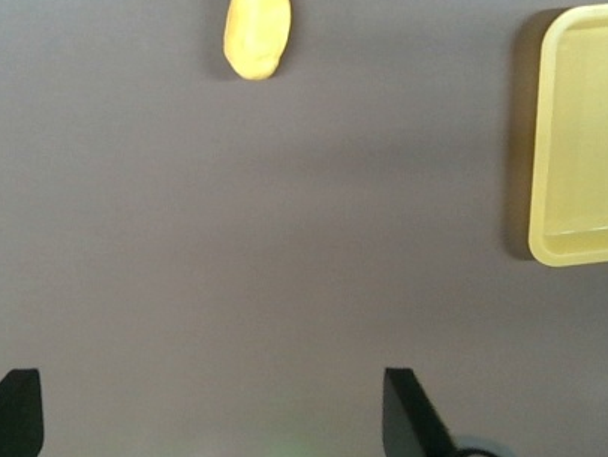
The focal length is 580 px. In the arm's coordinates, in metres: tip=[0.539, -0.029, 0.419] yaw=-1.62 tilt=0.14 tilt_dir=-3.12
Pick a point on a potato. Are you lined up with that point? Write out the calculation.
Potato: at (255, 24)
Spot straight below the gripper: (235, 157)
Offset right in the image ≈ 0.020 m
Offset up in the image ≈ 0.121 m
Image right, in the arm's axes = (cos(yaw), sin(yaw)) = (cos(-1.62), sin(-1.62)) = (-0.049, -0.999)
Image up, in the arm's axes = (-sin(yaw), cos(yaw)) = (0.999, -0.049)
Move = offset right × image right + offset up × image up = 0.020 × (-0.049, -0.999) + 0.121 × (0.999, -0.049) = (0.120, -0.026) m
New position = tip + move = (0.539, -0.029) + (0.120, -0.026) = (0.659, -0.055) m
Distance to move = √(0.120² + (-0.026)²) = 0.123 m
Lined up (within 0.02 m)? 0.123 ≥ 0.02, so no
